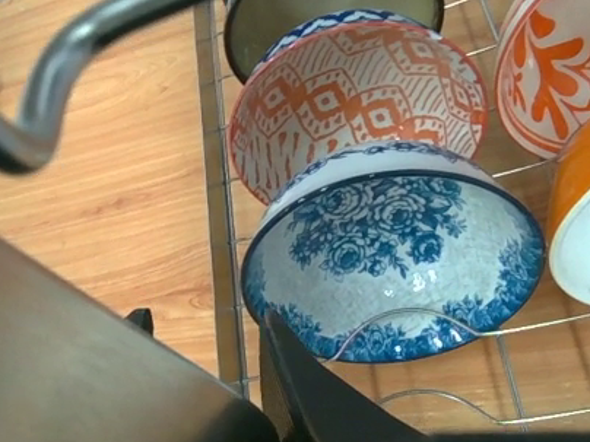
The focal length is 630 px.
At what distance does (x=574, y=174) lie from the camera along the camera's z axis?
23.6cm

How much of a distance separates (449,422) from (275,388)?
0.825 ft

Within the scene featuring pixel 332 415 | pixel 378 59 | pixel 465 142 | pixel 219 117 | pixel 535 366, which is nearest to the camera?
pixel 332 415

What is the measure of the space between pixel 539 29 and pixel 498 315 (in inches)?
5.33

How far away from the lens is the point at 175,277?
0.40 m

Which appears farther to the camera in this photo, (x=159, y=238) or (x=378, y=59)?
(x=159, y=238)

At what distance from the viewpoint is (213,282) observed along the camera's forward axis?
38.6 cm

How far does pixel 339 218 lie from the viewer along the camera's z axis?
0.29m

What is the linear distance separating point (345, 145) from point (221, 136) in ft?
0.57

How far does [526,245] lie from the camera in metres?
0.26

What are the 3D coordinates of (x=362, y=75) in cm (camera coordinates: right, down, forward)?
(2.8, -6.1, 26.7)

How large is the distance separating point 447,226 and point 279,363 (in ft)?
0.68

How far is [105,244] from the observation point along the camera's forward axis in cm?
42.3

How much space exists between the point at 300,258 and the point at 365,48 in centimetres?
9.4

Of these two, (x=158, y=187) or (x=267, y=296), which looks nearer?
(x=267, y=296)

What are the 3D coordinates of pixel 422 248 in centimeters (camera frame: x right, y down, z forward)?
(5.8, 1.3, 29.8)

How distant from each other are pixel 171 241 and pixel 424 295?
17.9 cm

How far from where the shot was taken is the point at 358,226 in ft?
0.96

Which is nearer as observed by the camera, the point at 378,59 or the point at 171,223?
the point at 378,59

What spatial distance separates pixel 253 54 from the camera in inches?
12.74

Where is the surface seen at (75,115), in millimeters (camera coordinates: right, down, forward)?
(-175, -83, 485)

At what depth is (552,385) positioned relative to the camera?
1.024ft

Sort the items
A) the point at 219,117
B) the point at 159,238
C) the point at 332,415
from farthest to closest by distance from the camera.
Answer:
the point at 219,117
the point at 159,238
the point at 332,415
